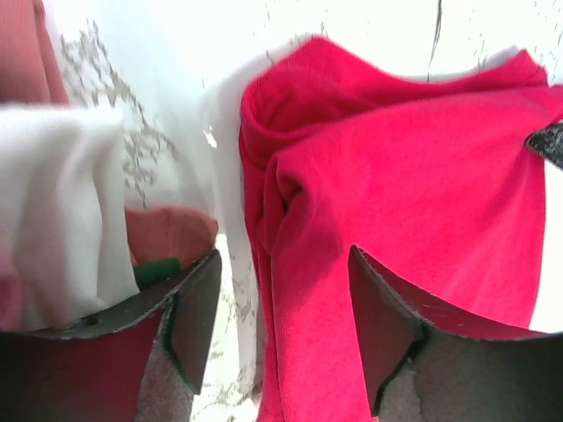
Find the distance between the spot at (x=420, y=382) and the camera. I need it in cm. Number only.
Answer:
6.8
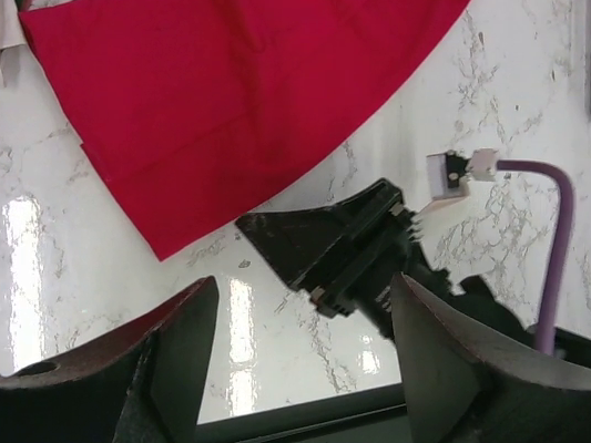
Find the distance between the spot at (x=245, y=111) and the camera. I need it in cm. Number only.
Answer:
37.4
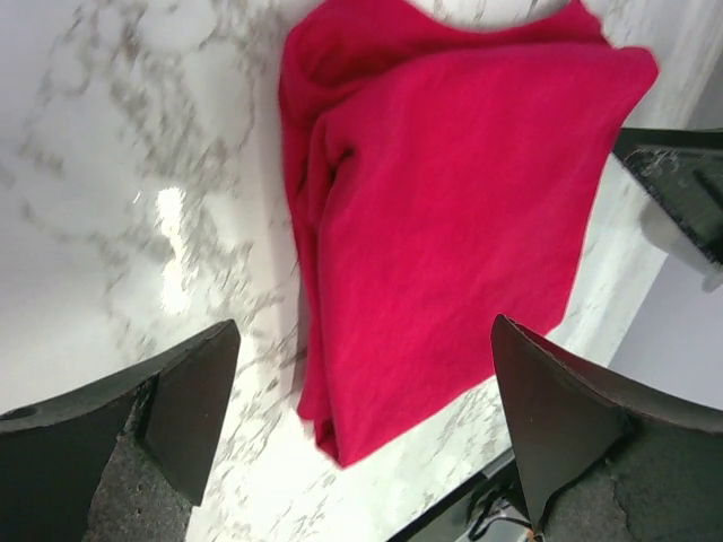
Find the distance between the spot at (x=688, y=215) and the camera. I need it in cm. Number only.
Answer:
24.5
